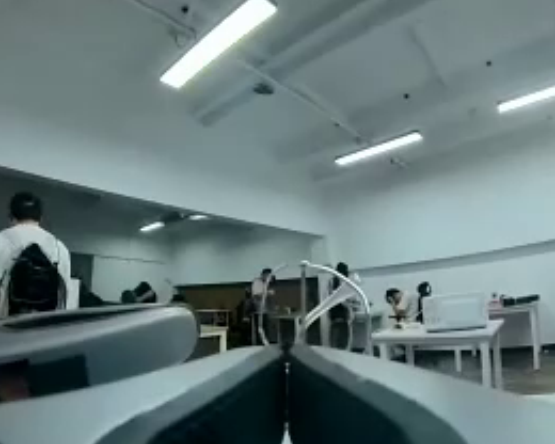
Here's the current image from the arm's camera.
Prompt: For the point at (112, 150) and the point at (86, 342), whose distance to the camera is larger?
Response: The point at (112, 150)

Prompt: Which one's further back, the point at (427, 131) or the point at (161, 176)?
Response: The point at (427, 131)

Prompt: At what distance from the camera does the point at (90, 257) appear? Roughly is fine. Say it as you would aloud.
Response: Four hundred thirty-five centimetres

